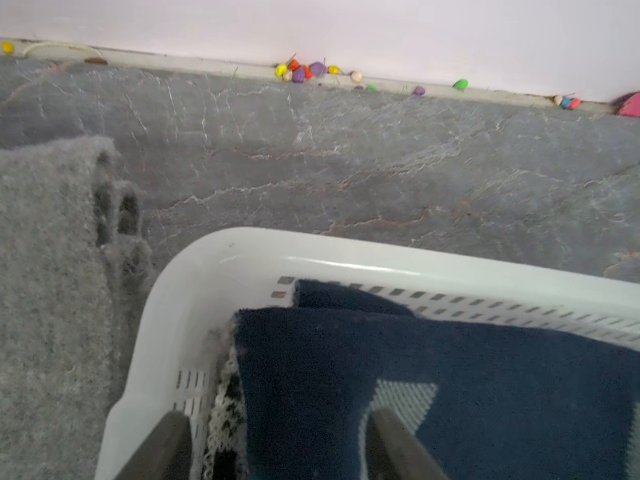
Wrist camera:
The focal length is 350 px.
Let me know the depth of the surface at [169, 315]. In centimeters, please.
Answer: The range from the camera to the surface at [169, 315] is 12.2cm.
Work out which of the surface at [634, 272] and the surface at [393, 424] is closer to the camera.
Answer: Checking the surface at [634, 272] against the surface at [393, 424], the one with less depth is the surface at [393, 424].
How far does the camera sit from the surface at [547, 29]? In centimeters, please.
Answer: From the lens, the surface at [547, 29] is about 35.3cm away.
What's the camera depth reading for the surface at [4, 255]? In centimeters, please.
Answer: Measured from the camera, the surface at [4, 255] is 14.4cm away.
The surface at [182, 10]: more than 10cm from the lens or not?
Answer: yes
